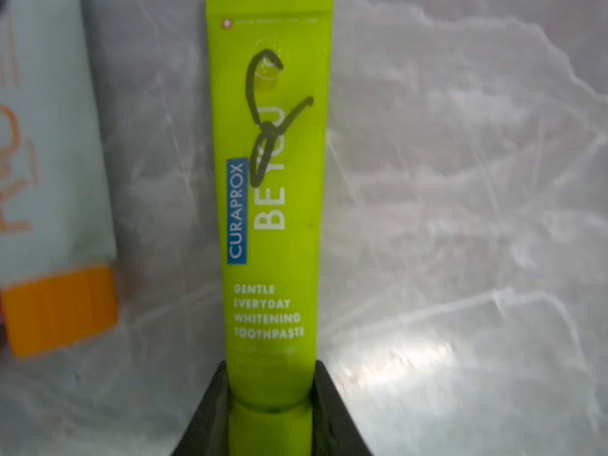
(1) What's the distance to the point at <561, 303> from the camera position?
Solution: About 120mm.
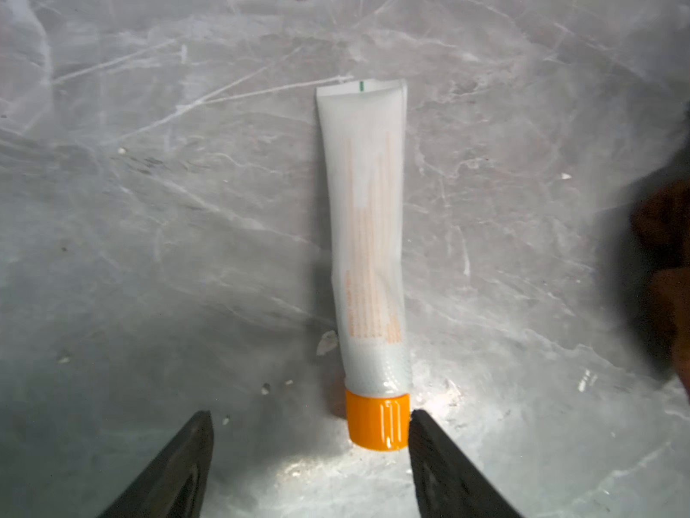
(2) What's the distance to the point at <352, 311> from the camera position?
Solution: About 134mm.
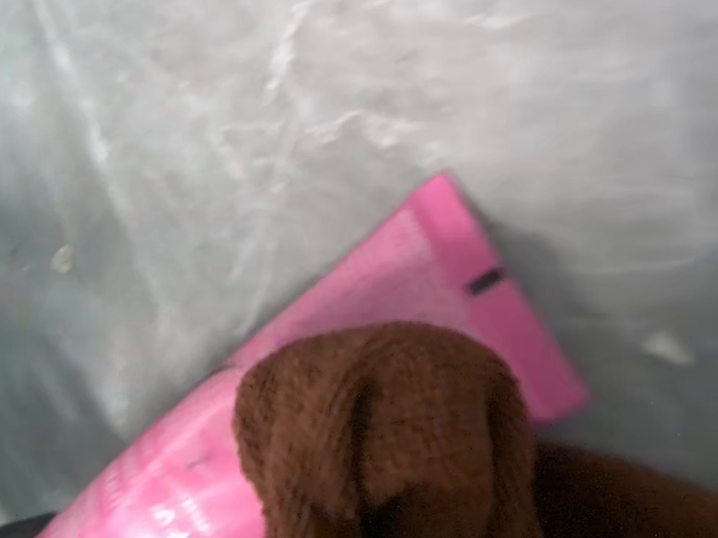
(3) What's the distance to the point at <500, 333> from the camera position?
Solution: About 93mm.
